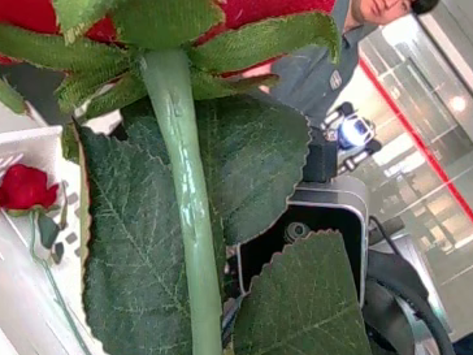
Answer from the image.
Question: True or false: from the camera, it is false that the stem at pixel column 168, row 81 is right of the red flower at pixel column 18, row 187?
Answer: false

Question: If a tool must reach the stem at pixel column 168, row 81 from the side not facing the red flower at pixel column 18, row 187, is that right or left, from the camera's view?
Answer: right

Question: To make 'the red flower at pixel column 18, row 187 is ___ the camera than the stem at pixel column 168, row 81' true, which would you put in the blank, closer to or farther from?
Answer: farther from

